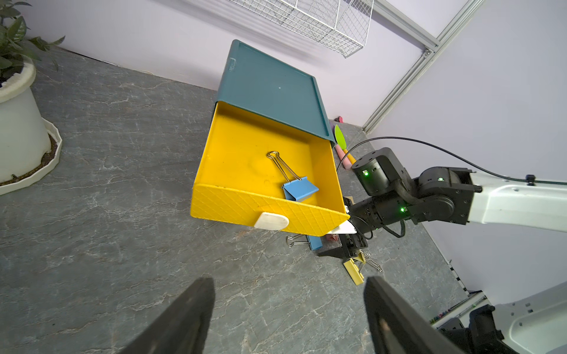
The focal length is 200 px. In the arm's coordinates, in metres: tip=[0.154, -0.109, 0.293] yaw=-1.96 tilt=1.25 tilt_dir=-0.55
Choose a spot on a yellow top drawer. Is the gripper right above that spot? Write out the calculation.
Yellow top drawer: at (239, 180)
Where the gripper would land: (200, 341)
Error right in the picture ≈ -0.013 m, after correcting for the viewing angle (in raw pixels, the point is right of the landing spot)
Error up in the picture ≈ 0.150 m
Picture right, in the arm's axes = (cos(yaw), sin(yaw)) = (cos(-1.96), sin(-1.96)) = (-0.379, -0.925)
Picture up, in the arm's axes = (-sin(yaw), cos(yaw)) = (0.925, -0.379)
Move = error right × picture right + error up × picture up = -0.013 × (-0.379, -0.925) + 0.150 × (0.925, -0.379) = (0.144, -0.045) m
Goal = tip + move = (0.154, -0.109) + (0.144, -0.045) = (0.298, -0.154) m
Distance to move = √(0.144² + (-0.045)²) = 0.151 m
Lined up (within 0.02 m)? 0.151 ≥ 0.02, so no
